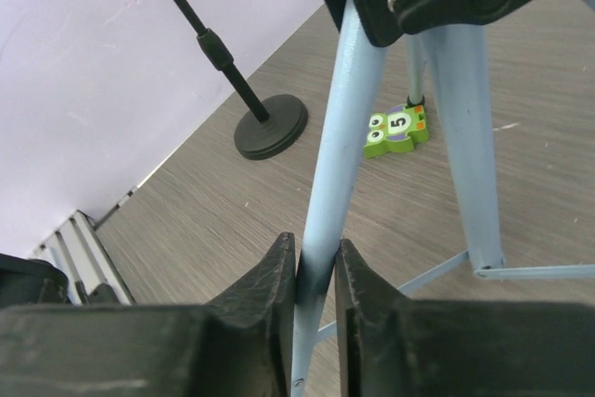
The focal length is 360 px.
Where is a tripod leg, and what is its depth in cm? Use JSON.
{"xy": [360, 58], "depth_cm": 9.2}
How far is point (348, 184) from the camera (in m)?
0.111
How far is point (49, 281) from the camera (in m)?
0.306
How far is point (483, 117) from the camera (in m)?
0.138
